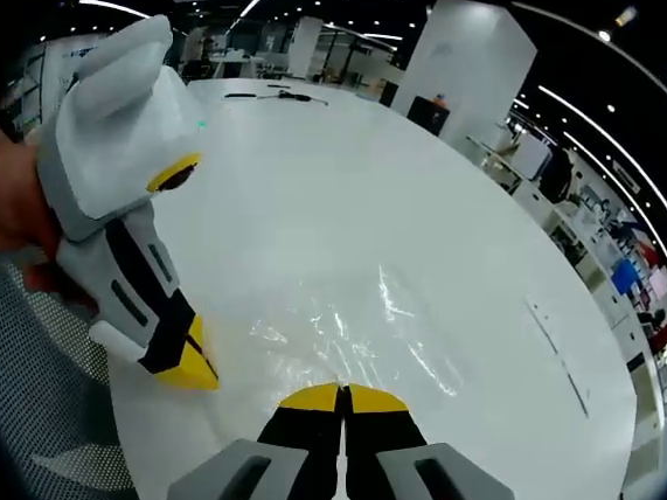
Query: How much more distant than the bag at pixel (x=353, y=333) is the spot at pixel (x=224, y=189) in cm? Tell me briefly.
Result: Roughly 10.3 cm.
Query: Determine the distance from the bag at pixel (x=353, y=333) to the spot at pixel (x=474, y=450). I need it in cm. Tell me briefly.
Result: It comes to 18.3 cm.
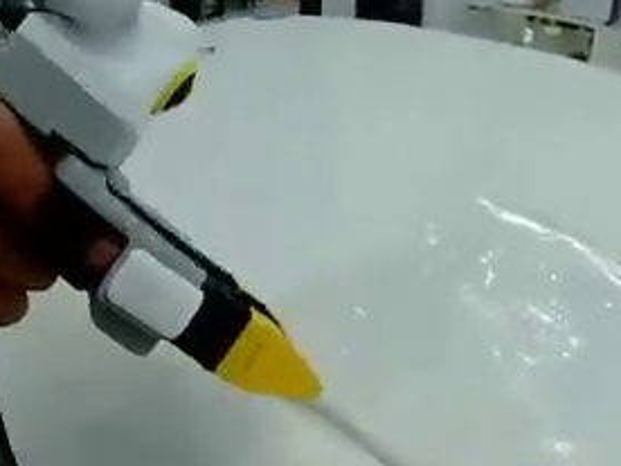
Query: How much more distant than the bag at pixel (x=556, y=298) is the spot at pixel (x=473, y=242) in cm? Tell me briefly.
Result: Roughly 6.0 cm.
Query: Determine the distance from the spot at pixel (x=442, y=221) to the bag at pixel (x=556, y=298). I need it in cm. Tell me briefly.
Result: It comes to 11.4 cm.
